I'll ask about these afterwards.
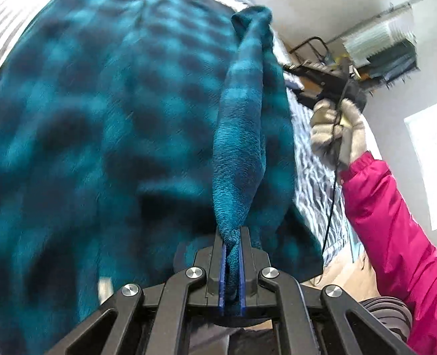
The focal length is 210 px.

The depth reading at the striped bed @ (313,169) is 40.4 cm.
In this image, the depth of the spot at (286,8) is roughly 136.8 cm.
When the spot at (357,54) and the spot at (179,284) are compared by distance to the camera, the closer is the spot at (179,284).
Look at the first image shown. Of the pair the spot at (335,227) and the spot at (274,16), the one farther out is the spot at (274,16).
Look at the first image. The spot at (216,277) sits 7.9 cm from the camera.
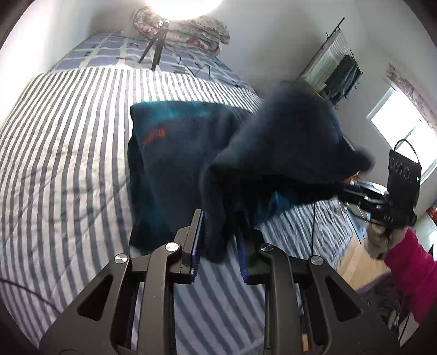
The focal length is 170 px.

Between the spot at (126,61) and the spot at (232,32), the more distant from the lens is the spot at (232,32).
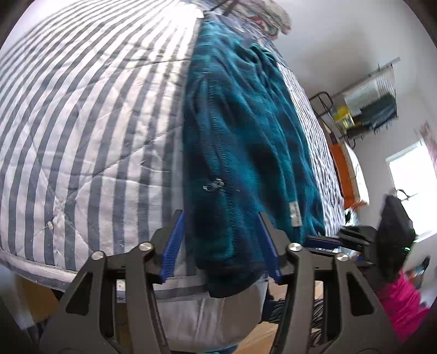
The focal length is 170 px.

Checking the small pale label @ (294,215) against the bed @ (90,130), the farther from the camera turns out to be the small pale label.
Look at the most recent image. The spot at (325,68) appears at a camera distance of 153.6 cm.
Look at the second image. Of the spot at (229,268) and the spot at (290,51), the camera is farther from the spot at (290,51).
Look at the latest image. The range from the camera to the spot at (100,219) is 10.6 cm.
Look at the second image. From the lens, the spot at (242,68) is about 169.6 cm away.
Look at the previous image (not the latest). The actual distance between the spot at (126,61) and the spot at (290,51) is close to 202.3 cm.
